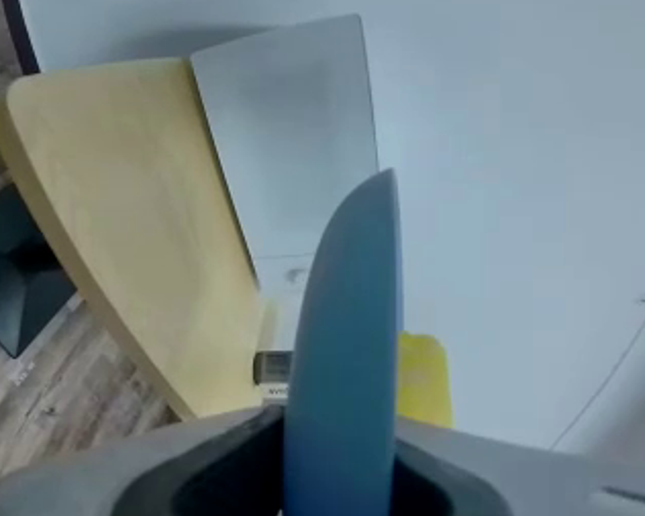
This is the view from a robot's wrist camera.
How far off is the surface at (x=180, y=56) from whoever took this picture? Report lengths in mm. That's 611 millimetres.
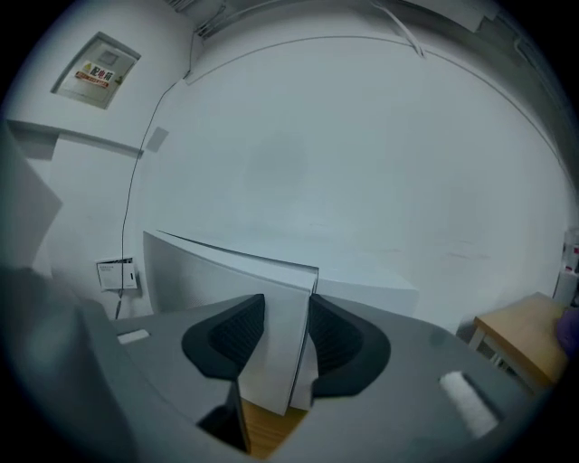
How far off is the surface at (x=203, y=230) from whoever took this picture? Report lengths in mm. That's 546 millimetres.
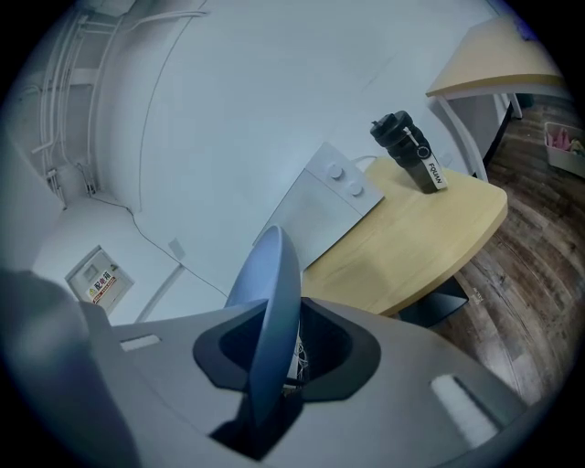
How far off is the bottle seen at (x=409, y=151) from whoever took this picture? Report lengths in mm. That's 188 millimetres.
